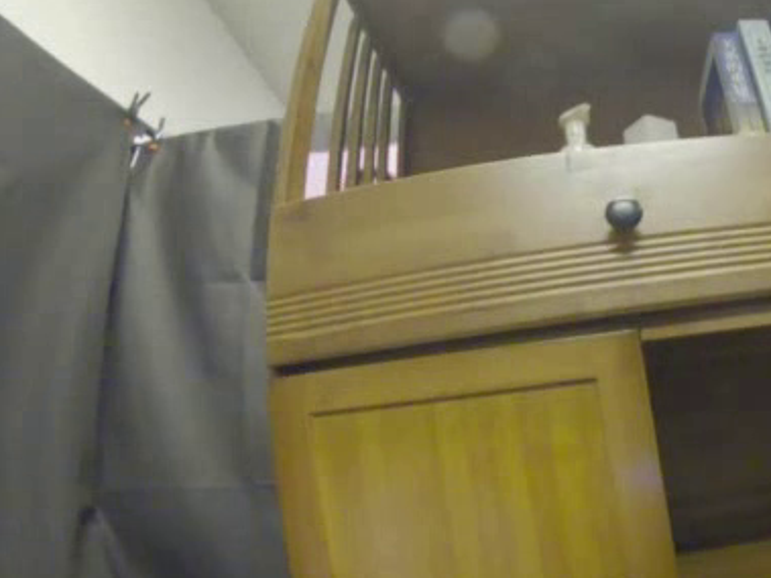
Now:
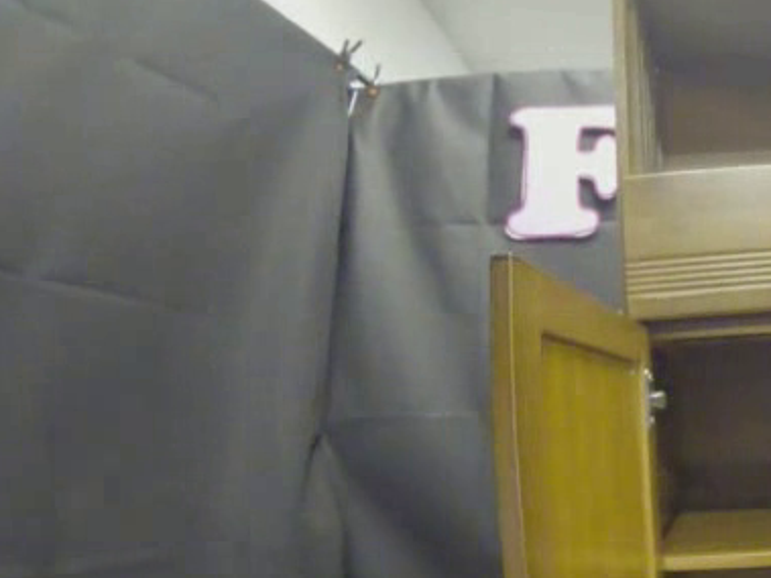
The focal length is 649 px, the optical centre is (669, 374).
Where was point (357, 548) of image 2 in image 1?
out of view
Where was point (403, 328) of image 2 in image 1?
[167, 390]
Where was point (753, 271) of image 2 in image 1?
[393, 298]
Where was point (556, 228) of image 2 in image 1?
hidden
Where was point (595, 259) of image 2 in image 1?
hidden
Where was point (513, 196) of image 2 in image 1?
hidden
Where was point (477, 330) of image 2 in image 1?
[236, 389]
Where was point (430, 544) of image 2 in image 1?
out of view
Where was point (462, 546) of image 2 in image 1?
out of view
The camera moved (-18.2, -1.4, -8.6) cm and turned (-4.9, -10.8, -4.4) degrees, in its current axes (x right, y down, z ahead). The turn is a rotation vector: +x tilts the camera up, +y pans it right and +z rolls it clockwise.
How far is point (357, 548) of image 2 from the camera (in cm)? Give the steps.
In image 1: out of view, so can't triangulate
Depth by eye ≈ 93.9 cm
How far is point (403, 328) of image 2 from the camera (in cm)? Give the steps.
In image 1: (167, 390)
Lens distortion: too large to triangulate
Depth by eye ≈ 103.3 cm
